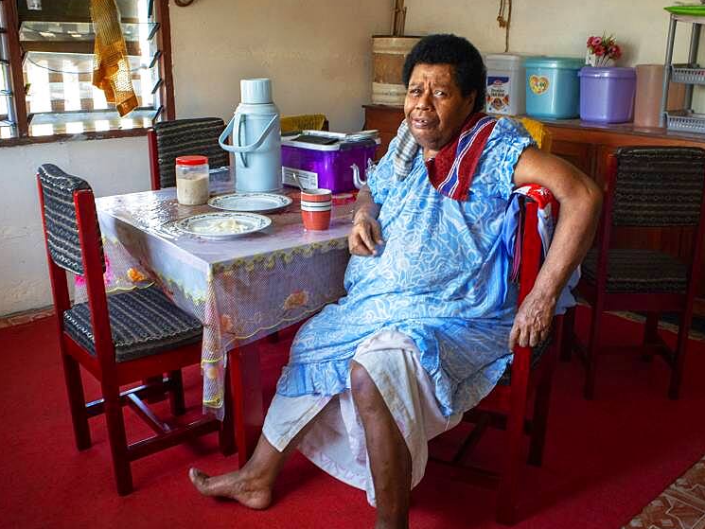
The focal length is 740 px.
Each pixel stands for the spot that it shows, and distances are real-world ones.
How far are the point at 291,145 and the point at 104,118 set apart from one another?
4.96 feet

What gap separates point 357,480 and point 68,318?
96 cm

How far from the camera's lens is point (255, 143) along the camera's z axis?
2.25 metres

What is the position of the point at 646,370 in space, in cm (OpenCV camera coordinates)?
(119, 43, 293)

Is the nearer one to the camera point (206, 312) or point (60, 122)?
point (206, 312)

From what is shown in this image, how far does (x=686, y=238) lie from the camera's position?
3.30 metres

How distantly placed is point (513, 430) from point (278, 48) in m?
2.90

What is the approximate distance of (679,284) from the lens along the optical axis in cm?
264

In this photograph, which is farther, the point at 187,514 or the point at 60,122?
the point at 60,122

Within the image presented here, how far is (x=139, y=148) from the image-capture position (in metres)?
3.70

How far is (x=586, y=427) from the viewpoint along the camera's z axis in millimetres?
2476

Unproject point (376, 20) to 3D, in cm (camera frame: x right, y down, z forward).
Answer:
(15, -151, 462)

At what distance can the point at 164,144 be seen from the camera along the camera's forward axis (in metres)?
2.89

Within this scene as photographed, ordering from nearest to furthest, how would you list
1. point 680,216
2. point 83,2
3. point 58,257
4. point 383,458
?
point 383,458 → point 58,257 → point 680,216 → point 83,2

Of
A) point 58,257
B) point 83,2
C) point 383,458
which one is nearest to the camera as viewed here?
point 383,458

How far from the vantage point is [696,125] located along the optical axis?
10.6 feet

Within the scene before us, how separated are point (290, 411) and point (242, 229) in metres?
0.50

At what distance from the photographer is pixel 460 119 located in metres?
1.93

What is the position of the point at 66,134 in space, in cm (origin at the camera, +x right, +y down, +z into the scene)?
(-130, -59, 343)

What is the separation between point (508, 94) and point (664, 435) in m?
2.14

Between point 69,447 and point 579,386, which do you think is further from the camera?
point 579,386

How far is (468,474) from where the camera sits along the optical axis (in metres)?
2.02

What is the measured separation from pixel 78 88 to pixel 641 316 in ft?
9.46
